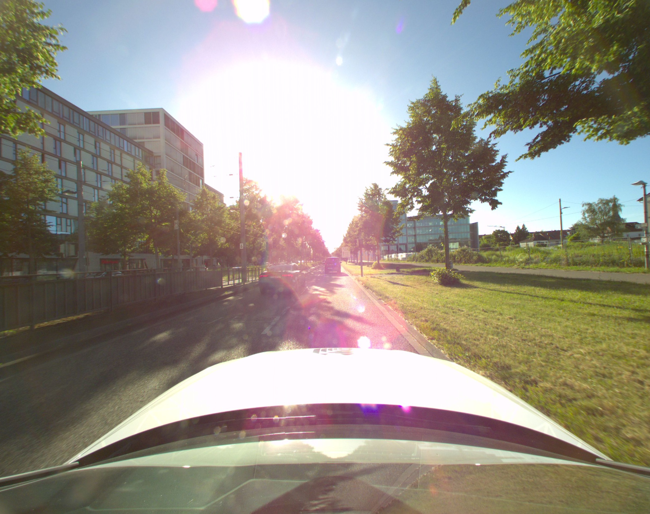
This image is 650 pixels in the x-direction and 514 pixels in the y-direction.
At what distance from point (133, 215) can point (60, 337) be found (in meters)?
21.2

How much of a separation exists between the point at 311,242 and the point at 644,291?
49.0m

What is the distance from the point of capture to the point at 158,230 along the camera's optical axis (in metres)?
22.4

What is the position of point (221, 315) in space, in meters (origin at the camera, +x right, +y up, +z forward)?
(-3.16, -1.72, 7.11)

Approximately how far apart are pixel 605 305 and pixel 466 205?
7.11 metres

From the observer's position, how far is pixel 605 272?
1360 centimetres

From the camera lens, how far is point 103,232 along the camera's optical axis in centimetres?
3052

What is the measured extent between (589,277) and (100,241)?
46064 mm

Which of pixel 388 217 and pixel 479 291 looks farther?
pixel 388 217

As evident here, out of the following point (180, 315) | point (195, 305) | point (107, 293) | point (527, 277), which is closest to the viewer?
point (107, 293)

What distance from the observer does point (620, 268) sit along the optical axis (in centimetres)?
1435

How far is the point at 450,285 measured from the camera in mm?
12424

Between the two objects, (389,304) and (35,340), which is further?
(389,304)

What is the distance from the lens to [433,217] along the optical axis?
15527mm

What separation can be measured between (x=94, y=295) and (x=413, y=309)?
24.8 ft

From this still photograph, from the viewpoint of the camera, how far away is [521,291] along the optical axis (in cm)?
958

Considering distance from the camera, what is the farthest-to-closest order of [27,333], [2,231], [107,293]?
[2,231], [107,293], [27,333]

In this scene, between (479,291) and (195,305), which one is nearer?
(195,305)

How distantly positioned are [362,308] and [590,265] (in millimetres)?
18360

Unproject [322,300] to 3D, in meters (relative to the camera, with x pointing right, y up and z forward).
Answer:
(-0.25, -1.67, 9.22)

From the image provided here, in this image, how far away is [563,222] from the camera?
36.3 meters

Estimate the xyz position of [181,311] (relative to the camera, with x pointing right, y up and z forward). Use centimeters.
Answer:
(-438, -162, 718)

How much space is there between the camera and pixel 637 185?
483 inches
